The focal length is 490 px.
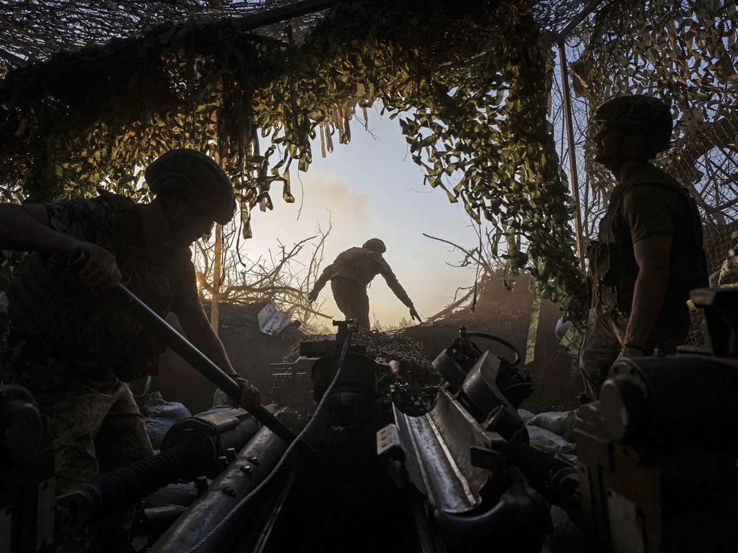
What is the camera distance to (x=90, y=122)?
434 cm

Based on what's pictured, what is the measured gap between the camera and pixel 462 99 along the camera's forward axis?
3.96m

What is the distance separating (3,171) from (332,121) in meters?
3.51

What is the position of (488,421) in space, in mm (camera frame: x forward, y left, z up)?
(2115, -520, -629)

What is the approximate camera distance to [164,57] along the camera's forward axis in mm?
3988

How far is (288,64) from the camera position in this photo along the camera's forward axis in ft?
12.2

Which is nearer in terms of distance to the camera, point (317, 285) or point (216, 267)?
point (216, 267)

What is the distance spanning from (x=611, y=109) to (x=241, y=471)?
2828 millimetres

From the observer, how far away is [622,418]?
1.04m

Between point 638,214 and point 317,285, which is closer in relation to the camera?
point 638,214

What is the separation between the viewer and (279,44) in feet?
12.8

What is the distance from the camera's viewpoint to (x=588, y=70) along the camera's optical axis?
4803 mm

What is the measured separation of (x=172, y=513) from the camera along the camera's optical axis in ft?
7.85

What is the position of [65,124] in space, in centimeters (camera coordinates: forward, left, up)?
(434, 271, 136)

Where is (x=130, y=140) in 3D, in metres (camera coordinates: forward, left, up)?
(4.38, 2.14, 1.22)

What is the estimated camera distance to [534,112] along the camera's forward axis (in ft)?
12.1

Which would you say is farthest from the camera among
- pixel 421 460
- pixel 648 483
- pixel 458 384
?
pixel 458 384

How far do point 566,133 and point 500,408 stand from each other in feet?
13.8

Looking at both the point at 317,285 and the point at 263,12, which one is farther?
the point at 317,285

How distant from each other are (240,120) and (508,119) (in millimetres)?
2112

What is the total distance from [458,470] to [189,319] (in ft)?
6.26

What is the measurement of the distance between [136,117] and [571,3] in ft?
13.0

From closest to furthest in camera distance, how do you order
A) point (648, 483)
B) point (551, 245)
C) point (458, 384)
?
point (648, 483), point (458, 384), point (551, 245)
